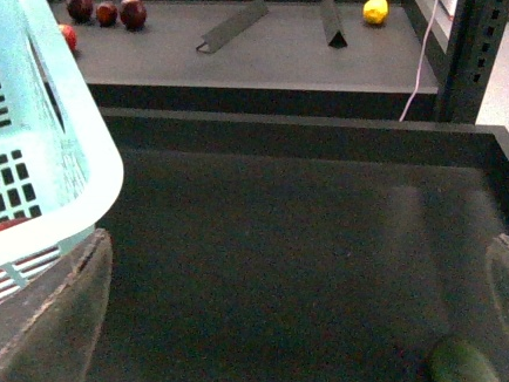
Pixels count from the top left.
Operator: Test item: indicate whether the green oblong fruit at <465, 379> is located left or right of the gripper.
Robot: right
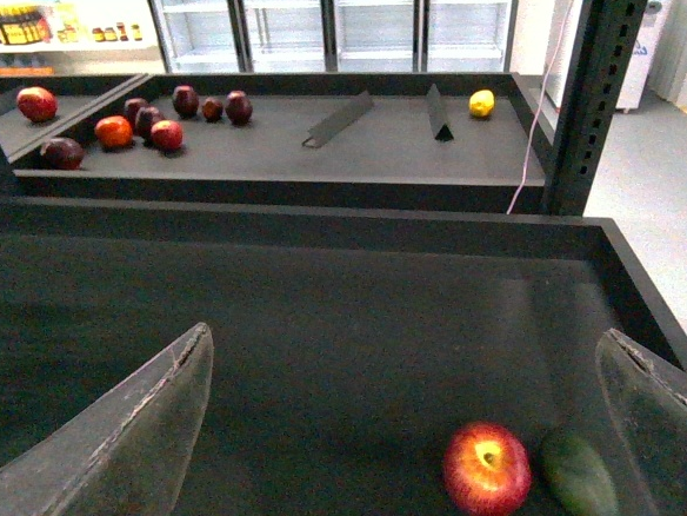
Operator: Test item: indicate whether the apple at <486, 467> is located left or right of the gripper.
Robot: right
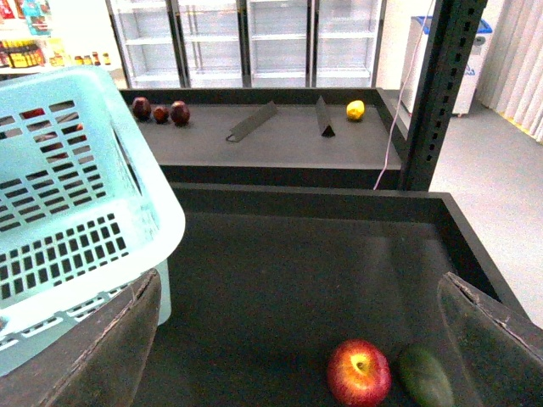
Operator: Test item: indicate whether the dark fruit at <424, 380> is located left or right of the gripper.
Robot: right
